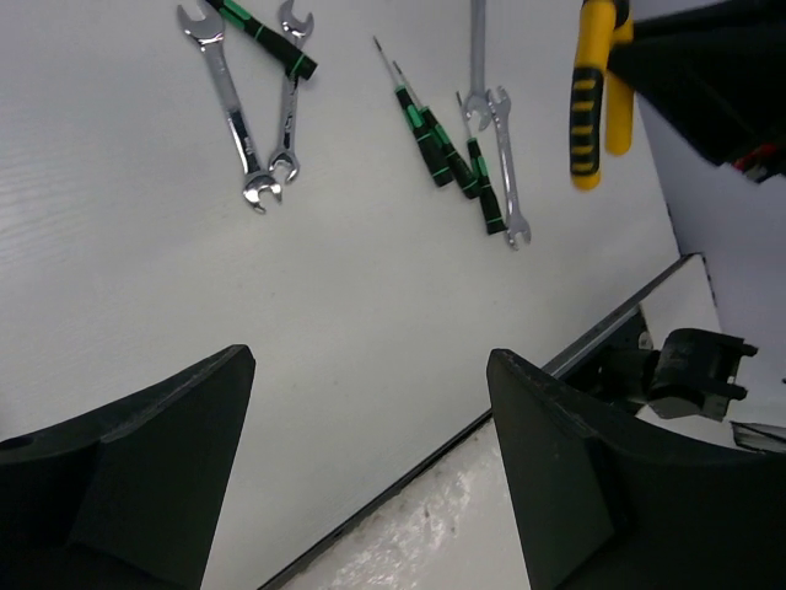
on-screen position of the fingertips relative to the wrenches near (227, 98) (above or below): Below
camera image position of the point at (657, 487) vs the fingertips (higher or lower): Lower
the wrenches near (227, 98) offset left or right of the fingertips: Left: 114 millimeters
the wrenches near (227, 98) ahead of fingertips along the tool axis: 257 millimeters
